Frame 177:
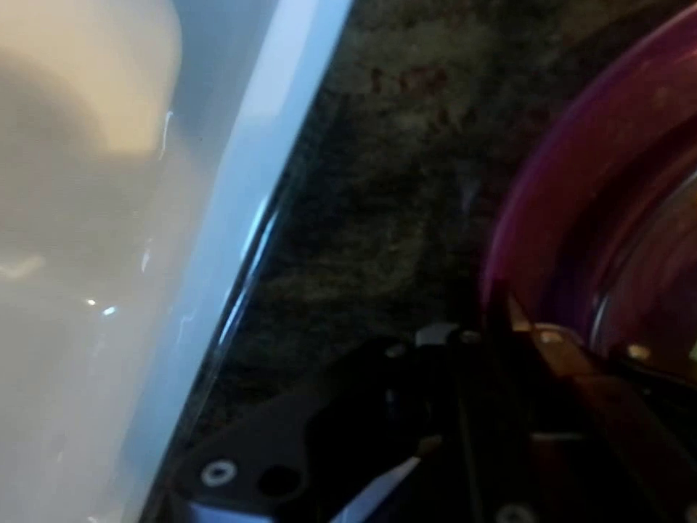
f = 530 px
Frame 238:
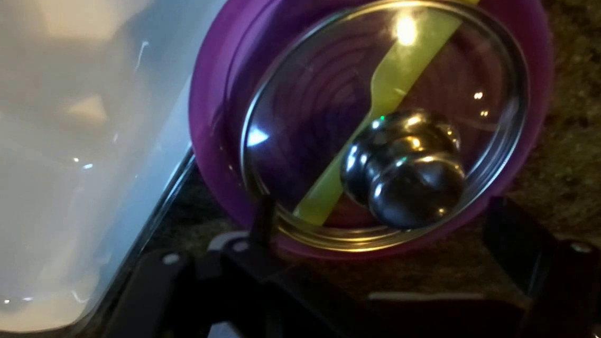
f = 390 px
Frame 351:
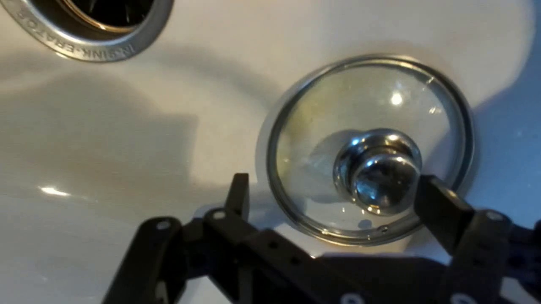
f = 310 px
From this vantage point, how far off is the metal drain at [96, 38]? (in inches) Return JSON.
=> {"estimate_in": 8.3}
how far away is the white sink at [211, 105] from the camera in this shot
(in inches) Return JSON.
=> {"estimate_in": 8.9}
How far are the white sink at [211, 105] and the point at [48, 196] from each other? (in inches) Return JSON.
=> {"estimate_in": 5.9}
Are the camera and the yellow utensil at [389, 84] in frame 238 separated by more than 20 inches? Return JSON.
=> {"estimate": false}
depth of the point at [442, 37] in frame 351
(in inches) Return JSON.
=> {"estimate_in": 8.1}
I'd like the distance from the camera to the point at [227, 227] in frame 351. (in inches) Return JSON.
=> {"estimate_in": 4.2}
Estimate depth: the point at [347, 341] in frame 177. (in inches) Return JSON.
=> {"estimate_in": 7.5}
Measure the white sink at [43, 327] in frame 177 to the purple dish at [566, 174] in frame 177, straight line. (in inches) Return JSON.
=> {"estimate_in": 15.6}
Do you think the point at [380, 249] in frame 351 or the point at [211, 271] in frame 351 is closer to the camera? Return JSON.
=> {"estimate": "point at [211, 271] in frame 351"}
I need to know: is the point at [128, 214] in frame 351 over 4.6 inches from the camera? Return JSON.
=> {"estimate": true}
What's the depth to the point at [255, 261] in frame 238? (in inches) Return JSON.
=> {"estimate_in": 4.3}
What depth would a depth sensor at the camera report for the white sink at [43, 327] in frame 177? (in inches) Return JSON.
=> {"estimate_in": 16.2}
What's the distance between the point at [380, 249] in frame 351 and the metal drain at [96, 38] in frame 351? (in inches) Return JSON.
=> {"estimate_in": 10.8}
